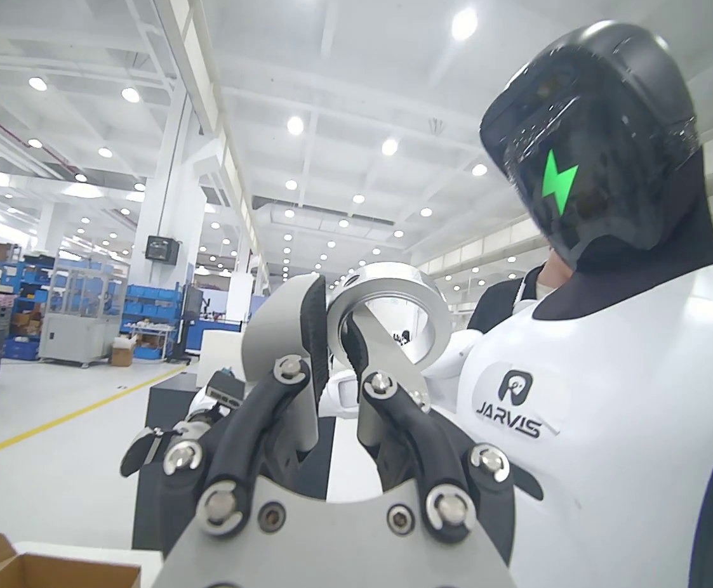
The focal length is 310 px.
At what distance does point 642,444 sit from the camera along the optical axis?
184 millimetres

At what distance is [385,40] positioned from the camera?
3.723 meters

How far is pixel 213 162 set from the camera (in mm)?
5179

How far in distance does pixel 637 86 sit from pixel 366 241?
8.045m

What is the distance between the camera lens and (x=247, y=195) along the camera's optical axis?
24.098 ft

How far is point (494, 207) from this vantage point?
660.6 cm

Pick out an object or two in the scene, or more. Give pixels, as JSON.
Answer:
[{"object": "ring", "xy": [410, 297]}]

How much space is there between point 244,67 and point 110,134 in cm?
332.6

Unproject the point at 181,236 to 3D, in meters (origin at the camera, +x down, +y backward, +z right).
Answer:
(-1.065, -5.411, -3.240)

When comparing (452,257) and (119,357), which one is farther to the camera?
(452,257)

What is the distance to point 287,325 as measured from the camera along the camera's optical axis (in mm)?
102

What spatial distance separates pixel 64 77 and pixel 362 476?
7134mm

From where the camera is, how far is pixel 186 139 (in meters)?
5.035

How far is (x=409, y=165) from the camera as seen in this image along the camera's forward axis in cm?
584.8

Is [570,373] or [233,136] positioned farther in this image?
[233,136]

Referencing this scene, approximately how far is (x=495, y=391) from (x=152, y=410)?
126.5 centimetres

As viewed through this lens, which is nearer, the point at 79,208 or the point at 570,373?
the point at 570,373

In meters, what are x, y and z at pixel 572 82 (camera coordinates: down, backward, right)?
(-0.189, -0.273, 0.193)
